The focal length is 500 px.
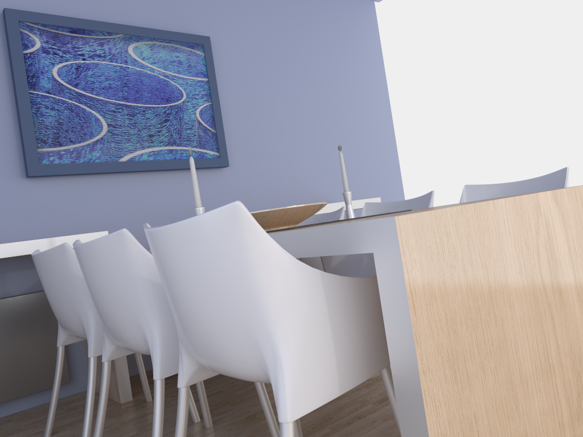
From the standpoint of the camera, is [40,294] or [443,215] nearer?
[443,215]

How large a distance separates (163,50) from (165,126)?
1.63 feet

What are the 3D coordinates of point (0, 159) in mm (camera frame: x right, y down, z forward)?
(-1522, -311, 2643)

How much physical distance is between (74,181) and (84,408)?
1.22 m

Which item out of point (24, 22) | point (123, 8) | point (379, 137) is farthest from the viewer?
point (379, 137)

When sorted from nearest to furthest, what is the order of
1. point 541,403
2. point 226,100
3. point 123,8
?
point 541,403 → point 123,8 → point 226,100

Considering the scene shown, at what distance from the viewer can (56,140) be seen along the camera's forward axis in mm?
2762

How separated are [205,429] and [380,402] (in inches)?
26.9

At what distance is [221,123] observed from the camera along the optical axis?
344 centimetres

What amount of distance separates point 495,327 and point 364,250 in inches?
15.0

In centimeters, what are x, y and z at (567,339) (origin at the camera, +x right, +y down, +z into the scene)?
(75, 33, 137)

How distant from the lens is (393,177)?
465 cm

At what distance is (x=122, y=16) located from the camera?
3151 mm

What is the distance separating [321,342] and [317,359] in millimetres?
33

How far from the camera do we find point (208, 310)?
104cm

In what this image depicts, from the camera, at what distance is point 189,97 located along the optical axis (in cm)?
331

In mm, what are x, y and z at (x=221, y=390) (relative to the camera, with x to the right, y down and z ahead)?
(-333, 823, 2412)

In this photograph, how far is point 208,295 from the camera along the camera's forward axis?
1.02 metres

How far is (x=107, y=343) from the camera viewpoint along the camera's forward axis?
5.62 ft

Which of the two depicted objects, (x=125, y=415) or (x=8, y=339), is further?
(x=8, y=339)

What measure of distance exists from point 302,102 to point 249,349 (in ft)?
10.7

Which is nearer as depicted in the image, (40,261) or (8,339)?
(40,261)

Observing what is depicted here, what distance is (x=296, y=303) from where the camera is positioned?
3.27 feet
